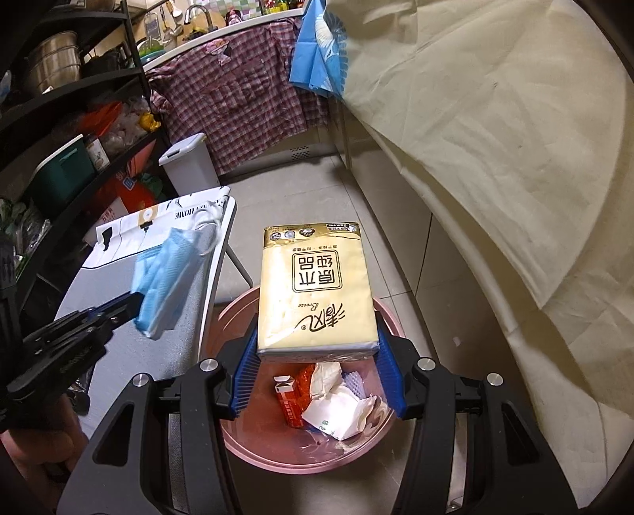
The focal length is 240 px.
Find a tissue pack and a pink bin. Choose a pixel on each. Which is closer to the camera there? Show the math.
Tissue pack: pixel (316, 297), depth ≈ 10.7 cm
Pink bin: pixel (260, 437), depth ≈ 27.5 cm
Depths: 10.7 < 27.5
Answer: tissue pack
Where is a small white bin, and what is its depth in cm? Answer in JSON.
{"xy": [188, 165], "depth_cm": 90.8}
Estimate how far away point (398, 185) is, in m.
0.420
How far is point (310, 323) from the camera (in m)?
0.100
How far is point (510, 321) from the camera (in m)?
0.110
